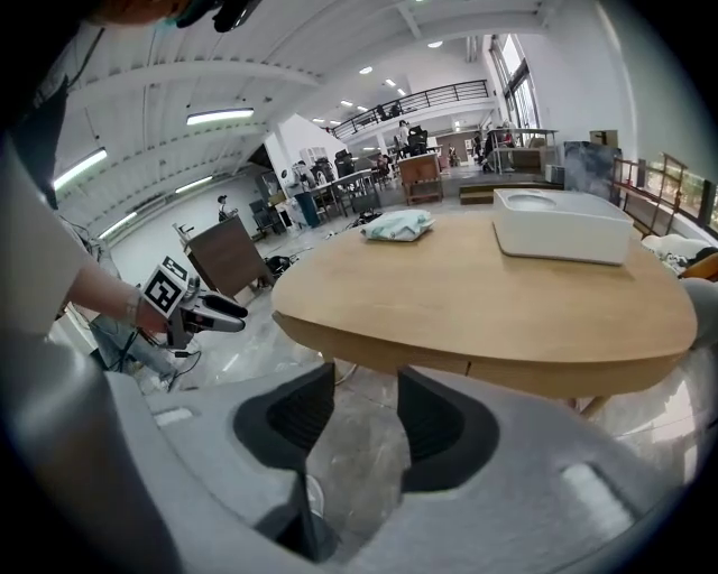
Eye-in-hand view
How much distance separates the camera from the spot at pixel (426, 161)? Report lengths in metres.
around 2.211 metres
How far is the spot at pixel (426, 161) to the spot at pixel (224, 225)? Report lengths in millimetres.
around 2746 millimetres
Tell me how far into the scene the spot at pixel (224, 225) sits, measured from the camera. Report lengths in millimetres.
around 1117 millimetres
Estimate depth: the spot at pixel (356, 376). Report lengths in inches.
around 24.8 inches
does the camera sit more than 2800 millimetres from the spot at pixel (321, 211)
yep
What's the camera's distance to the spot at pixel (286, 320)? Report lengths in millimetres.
around 322 millimetres
